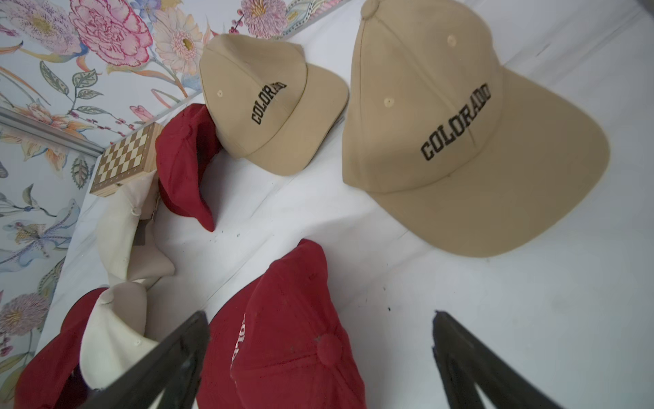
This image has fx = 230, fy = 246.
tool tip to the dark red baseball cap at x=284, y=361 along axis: 0.027 m
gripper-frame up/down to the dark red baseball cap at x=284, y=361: 0.070 m down
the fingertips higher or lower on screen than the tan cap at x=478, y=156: lower
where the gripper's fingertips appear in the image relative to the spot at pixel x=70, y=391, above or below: above
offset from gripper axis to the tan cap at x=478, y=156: 0.141 m to the right, 0.026 m up
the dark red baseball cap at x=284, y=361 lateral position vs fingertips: 0.024 m to the left
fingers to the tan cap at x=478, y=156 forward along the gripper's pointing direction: 0.137 m
